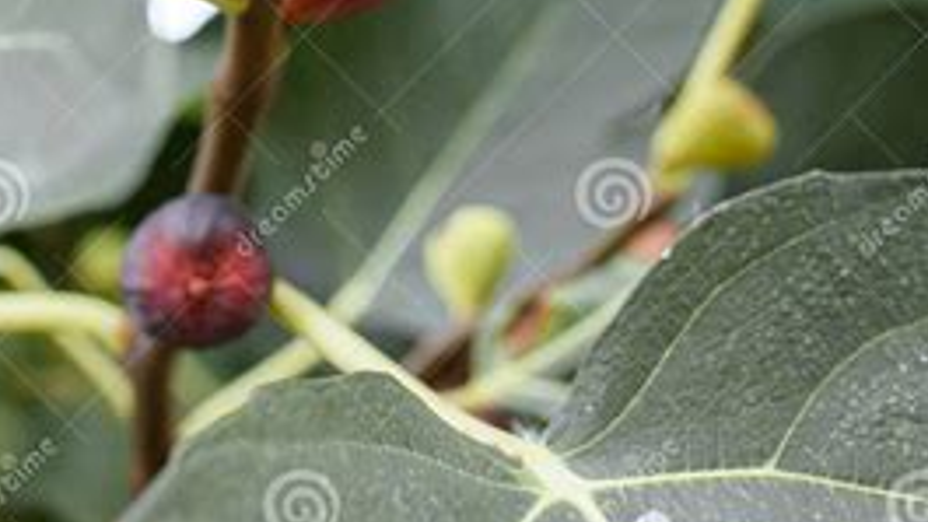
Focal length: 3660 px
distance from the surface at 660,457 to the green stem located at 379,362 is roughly 61 millimeters
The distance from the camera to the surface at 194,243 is 735 millimeters.
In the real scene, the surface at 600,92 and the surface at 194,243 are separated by 236 millimeters, point to point.
